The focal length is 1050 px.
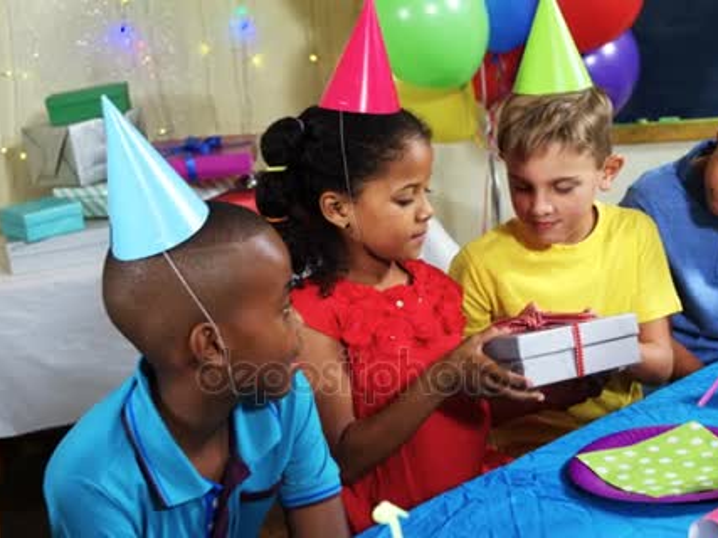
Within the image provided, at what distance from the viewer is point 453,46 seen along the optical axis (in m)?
2.27

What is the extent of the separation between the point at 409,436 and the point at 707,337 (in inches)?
26.0

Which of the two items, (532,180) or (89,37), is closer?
(532,180)

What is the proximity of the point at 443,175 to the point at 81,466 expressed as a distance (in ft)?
7.25

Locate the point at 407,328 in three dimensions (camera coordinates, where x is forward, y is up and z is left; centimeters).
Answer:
(151, -9, -7)

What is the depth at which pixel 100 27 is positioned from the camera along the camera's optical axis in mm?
2788

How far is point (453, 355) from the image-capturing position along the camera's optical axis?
1.38m

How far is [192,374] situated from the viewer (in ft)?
3.62

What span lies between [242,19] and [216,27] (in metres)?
0.08

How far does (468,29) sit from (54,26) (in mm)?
1143

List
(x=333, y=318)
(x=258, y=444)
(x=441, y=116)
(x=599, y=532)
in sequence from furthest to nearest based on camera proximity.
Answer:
(x=441, y=116) → (x=333, y=318) → (x=258, y=444) → (x=599, y=532)

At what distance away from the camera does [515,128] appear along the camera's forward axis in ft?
5.18

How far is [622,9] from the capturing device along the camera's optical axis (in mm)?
2392

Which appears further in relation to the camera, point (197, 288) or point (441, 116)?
point (441, 116)

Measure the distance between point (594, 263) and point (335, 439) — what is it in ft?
1.62

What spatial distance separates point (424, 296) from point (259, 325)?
1.63 ft

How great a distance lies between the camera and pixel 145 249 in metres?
1.03

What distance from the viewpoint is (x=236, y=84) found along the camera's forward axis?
2964 millimetres

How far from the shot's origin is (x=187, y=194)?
104cm

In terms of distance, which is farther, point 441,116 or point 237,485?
point 441,116

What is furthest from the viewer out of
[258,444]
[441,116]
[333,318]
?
[441,116]

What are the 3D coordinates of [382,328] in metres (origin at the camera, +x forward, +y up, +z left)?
(1.49, -0.08, -0.03)

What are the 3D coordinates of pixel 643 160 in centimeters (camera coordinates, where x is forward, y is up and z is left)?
(289, 30, -78)
